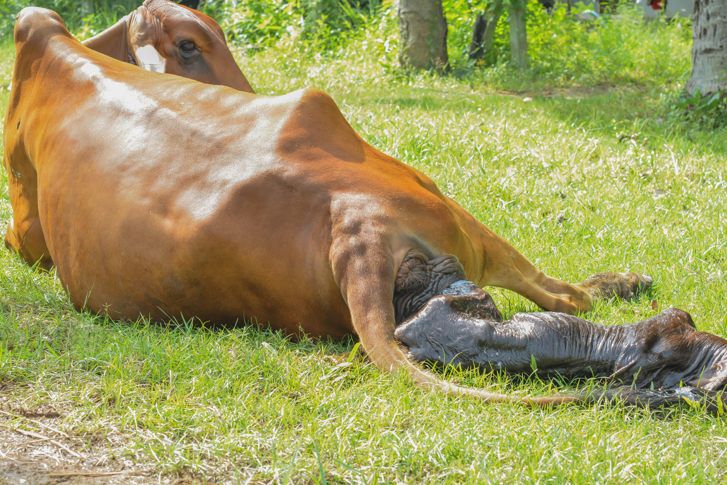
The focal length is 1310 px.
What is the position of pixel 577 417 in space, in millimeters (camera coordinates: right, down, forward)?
(622, 510, 3816)

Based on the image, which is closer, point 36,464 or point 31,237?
point 36,464

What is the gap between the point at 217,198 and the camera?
4.62m

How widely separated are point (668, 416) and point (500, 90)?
1396 cm

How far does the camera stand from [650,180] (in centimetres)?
1015

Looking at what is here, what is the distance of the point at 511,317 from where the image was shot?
17.6 ft

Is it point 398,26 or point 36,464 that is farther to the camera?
point 398,26

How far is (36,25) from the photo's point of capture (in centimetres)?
621

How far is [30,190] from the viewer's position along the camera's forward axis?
6.15 m

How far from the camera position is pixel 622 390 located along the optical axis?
386 centimetres

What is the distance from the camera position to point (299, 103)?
16.6 ft

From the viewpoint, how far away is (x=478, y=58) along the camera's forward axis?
19.7 meters

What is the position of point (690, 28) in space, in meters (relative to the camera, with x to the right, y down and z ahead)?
(6.81, -4.46, 27.31)

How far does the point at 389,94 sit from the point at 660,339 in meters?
12.2

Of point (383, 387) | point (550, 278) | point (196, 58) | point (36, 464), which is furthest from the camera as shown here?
point (196, 58)

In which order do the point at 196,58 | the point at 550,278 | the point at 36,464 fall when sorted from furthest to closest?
the point at 196,58
the point at 550,278
the point at 36,464

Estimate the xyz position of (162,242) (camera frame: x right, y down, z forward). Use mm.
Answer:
(-713, 0, 4648)

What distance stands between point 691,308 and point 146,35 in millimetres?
3423

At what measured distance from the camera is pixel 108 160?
5059mm

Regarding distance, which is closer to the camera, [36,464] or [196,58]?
[36,464]

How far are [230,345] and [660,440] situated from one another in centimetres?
174

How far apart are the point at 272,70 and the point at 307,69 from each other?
0.50 meters

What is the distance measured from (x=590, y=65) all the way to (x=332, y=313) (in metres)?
15.0
